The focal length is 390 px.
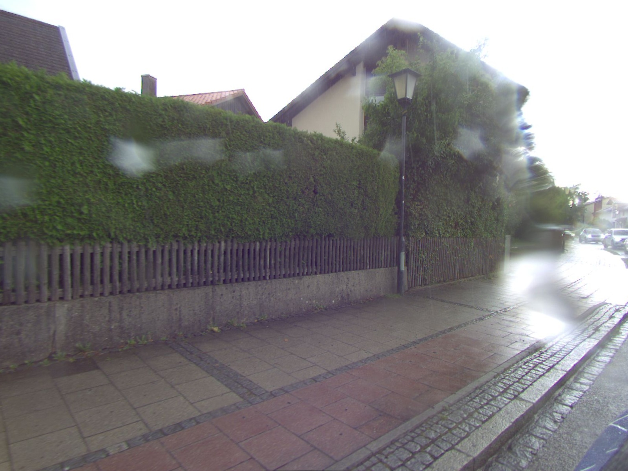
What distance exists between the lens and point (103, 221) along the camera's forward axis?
3.94 m

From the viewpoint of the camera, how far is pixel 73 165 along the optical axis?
370cm

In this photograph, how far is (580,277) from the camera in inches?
462

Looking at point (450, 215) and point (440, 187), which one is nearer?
point (440, 187)

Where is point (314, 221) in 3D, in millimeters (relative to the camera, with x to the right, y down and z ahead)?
(13, -204, 5900)

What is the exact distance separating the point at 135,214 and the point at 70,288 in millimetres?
924

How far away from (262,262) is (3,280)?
2814 millimetres

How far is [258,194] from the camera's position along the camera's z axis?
5184 millimetres

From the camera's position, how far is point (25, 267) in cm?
363

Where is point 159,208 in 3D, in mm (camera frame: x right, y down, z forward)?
(-1716, -286, 4302)

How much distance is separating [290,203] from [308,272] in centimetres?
110

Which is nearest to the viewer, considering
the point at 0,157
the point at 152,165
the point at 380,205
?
the point at 0,157

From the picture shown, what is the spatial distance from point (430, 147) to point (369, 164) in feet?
5.97

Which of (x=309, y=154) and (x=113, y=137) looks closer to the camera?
(x=113, y=137)

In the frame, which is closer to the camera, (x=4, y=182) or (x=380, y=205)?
(x=4, y=182)

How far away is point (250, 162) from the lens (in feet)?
16.6

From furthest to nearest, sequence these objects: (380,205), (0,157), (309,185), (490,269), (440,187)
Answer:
(490,269), (440,187), (380,205), (309,185), (0,157)

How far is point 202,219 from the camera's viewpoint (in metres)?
4.69

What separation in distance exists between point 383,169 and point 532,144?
5493 millimetres

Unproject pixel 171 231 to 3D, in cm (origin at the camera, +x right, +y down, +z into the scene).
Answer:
(-163, -5, 444)

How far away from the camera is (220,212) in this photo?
15.9ft

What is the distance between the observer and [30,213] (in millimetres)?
3491

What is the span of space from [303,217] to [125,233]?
244cm
